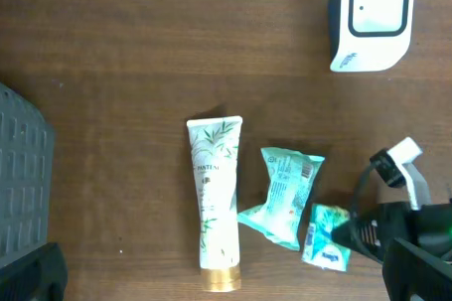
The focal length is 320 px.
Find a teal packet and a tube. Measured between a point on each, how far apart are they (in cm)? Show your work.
Teal packet: at (271, 218), depth ≈ 38.2 cm
Tube: at (214, 133), depth ≈ 41.2 cm
Gap across the image ≈ 12.2 cm
Depth gap = 41.2 − 38.2 = 3.0 cm
Distance = √(gap across the image² + depth gap²) = √(12.2² + 3.0²) = 12.6 cm
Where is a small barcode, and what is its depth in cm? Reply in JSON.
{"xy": [307, 168], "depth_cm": 39.9}
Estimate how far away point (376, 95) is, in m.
0.453
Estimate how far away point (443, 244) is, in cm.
29.9
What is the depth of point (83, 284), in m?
0.414
